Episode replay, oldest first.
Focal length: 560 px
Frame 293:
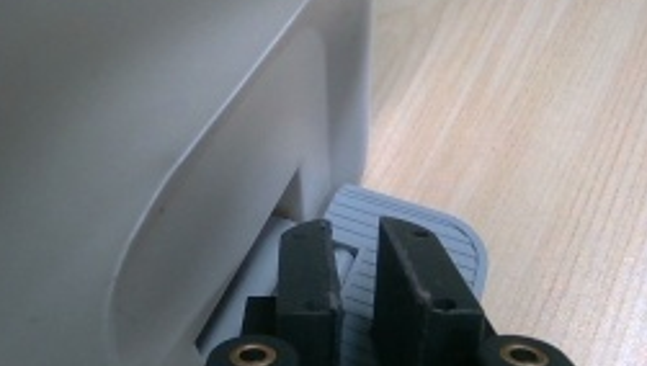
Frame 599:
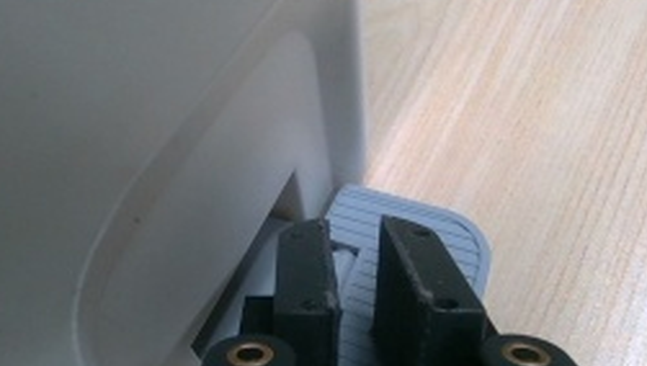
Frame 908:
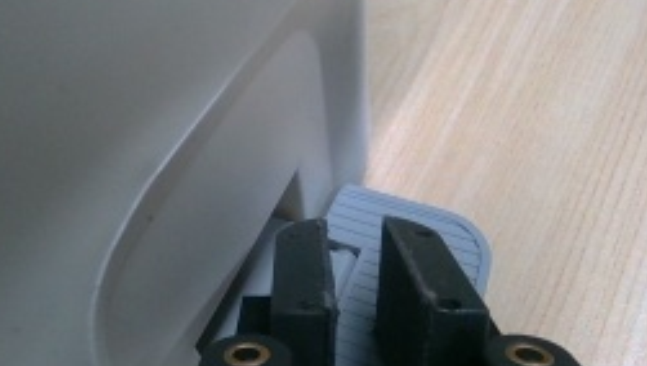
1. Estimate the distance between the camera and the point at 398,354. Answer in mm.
82 mm
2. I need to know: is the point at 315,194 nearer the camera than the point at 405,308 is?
no
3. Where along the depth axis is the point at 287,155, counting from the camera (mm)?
95 mm
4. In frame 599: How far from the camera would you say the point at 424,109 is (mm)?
167 mm
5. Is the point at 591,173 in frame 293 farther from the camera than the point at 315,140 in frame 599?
yes
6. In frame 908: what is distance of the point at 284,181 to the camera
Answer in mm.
97 mm
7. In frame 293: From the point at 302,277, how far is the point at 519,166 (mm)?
91 mm
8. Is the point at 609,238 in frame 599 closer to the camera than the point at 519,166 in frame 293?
yes
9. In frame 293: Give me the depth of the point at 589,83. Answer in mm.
170 mm
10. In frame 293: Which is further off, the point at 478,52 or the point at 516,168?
the point at 478,52
